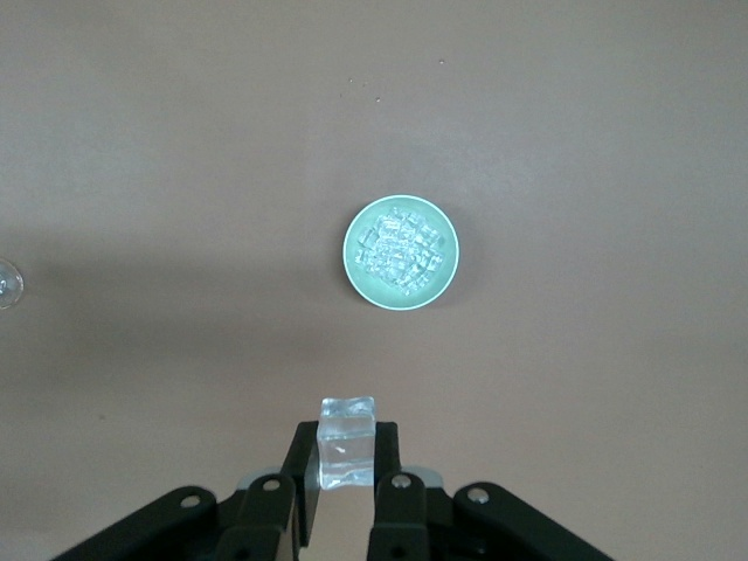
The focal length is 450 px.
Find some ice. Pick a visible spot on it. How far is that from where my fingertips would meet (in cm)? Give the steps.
Where the fingertips would meet: at (346, 447), depth: about 16.4 cm
Ice: at (403, 248), depth: about 55.5 cm
Forward = object depth - fingertip depth = 55.5 - 16.4 = 39.1 cm
Right of the fingertips: about 4.4 cm
Down from the fingertips: about -10.1 cm
Distance = sqrt(forward^2 + right^2 + down^2) = sqrt(39.1^2 + 4.4^2 + (-10.1)^2) = 40.6 cm
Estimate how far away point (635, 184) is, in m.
0.563
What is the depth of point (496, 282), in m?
0.583
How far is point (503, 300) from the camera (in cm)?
58.7
